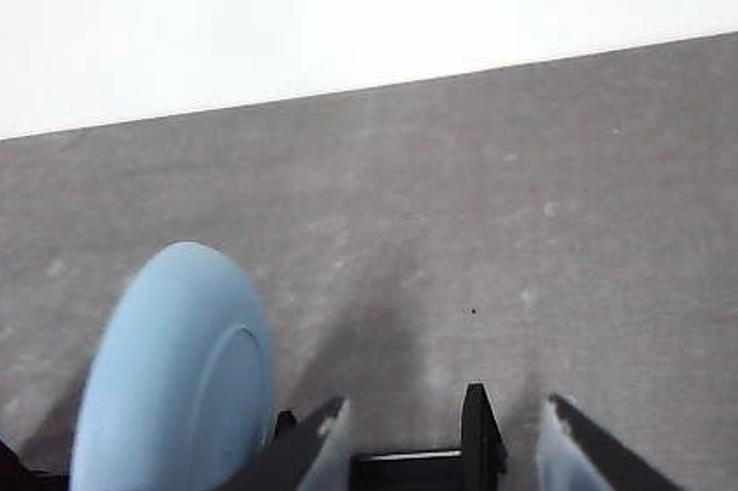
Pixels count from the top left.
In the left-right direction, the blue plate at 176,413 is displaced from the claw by 10.5 centimeters to the left.
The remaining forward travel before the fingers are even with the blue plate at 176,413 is 15.1 centimeters.
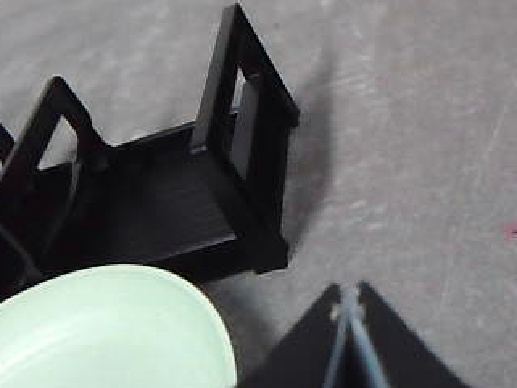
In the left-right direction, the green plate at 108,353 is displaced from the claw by 10.9 centimeters to the left.
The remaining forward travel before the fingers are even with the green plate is 16.3 centimeters.
